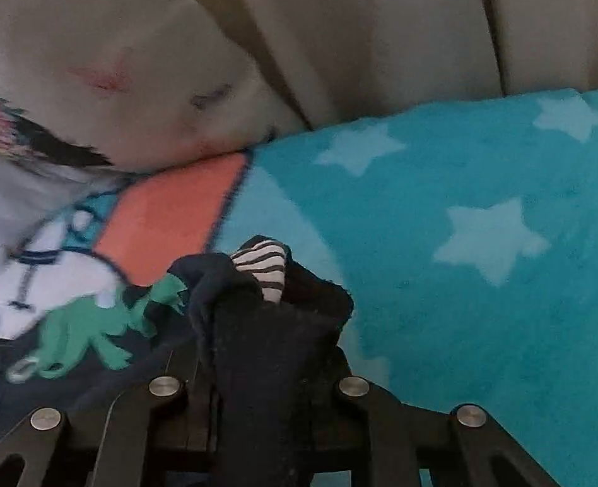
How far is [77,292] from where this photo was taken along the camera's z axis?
28.1 cm

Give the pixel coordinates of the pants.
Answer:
(270, 343)

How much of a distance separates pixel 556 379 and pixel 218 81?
28.3cm

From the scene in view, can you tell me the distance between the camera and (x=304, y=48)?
268mm

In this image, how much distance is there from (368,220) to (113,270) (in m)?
0.196

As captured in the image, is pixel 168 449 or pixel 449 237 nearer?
pixel 168 449

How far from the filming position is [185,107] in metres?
0.266

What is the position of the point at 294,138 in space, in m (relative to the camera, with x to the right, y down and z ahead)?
(-0.003, -0.084, 0.301)

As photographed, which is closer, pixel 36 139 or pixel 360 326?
pixel 360 326

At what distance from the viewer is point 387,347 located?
0.184 metres

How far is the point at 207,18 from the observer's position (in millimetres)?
224

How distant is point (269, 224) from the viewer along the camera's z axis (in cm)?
25.5

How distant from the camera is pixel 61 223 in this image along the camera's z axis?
0.353 meters

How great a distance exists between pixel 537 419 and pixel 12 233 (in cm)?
49.1

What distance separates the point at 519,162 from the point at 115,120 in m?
0.281

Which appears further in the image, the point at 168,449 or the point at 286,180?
the point at 286,180

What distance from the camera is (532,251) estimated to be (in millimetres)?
182

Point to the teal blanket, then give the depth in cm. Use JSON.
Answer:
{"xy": [542, 280], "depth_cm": 17.2}

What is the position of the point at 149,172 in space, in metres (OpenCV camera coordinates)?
(-0.139, -0.065, 0.339)

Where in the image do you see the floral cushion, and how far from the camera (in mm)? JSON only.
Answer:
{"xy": [37, 27], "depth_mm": 164}
